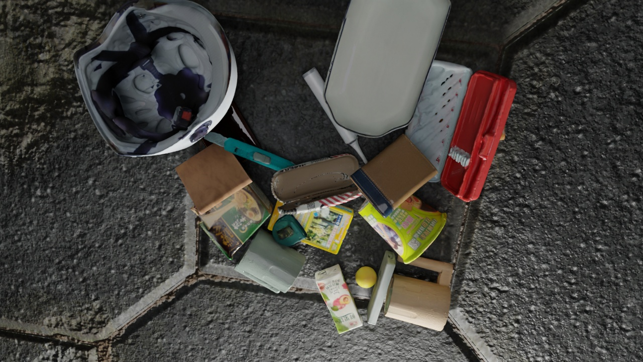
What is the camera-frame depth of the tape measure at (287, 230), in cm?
83.2
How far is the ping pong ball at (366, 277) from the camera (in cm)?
86.8
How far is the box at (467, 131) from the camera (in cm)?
73.6
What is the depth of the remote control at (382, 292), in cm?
86.4
